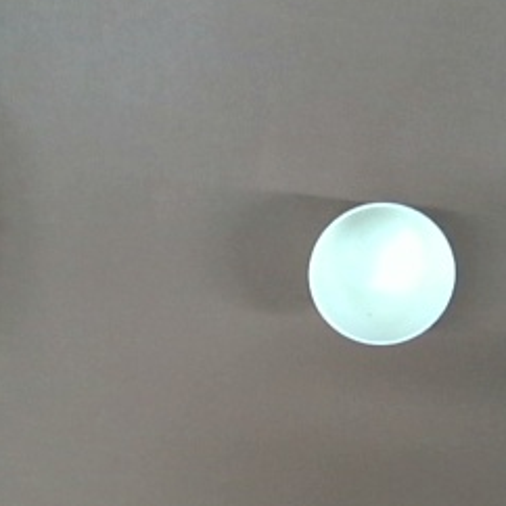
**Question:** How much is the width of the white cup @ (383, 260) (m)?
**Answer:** It measures about 0.082 m.

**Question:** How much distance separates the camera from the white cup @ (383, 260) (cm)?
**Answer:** 47.2 cm.

